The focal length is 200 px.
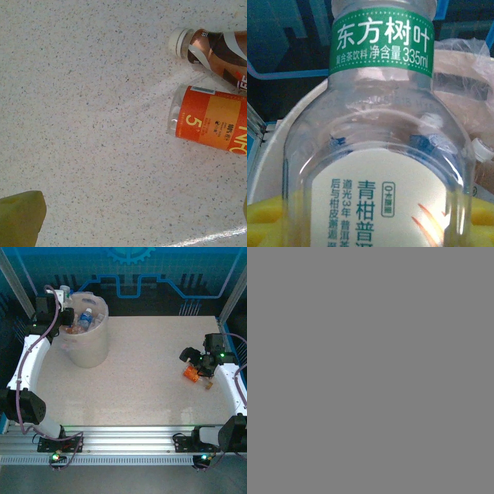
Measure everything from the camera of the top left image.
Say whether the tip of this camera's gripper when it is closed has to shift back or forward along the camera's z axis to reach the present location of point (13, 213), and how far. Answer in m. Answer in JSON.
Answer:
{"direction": "back", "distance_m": 0.017}

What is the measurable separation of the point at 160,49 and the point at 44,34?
8.16 inches

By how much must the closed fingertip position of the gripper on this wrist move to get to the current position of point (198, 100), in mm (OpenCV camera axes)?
(62, -57, 94)

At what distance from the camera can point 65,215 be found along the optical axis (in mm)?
336

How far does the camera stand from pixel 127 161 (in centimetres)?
28.5

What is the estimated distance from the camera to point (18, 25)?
37.6 cm

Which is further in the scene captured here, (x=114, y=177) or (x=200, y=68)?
(x=114, y=177)

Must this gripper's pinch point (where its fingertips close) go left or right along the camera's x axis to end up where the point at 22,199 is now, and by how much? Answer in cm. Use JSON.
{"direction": "left", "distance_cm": 4.9}

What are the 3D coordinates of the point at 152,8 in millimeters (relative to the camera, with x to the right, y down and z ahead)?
(38, -153, 265)

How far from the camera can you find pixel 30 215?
85 millimetres

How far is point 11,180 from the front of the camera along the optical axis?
393 mm

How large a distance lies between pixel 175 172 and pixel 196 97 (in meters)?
0.110

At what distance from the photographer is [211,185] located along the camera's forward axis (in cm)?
23.5

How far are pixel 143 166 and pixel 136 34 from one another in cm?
18.0

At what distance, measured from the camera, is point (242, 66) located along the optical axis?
6.86 inches

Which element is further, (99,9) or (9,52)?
(9,52)

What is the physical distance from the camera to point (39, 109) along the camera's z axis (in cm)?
35.7

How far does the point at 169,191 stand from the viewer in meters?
0.258

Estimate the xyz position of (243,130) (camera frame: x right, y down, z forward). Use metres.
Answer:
(0.106, 0.006, 0.169)

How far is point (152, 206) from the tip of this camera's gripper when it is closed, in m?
0.195

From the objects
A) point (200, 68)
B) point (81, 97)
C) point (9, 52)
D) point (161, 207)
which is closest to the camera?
point (200, 68)

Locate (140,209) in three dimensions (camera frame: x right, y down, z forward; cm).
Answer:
(2.4, 12.0, 27.7)

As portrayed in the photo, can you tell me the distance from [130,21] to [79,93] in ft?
0.423

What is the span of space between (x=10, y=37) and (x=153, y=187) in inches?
14.44

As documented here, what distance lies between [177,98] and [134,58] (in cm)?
11.3

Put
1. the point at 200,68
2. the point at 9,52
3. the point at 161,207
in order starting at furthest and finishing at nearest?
1. the point at 9,52
2. the point at 161,207
3. the point at 200,68
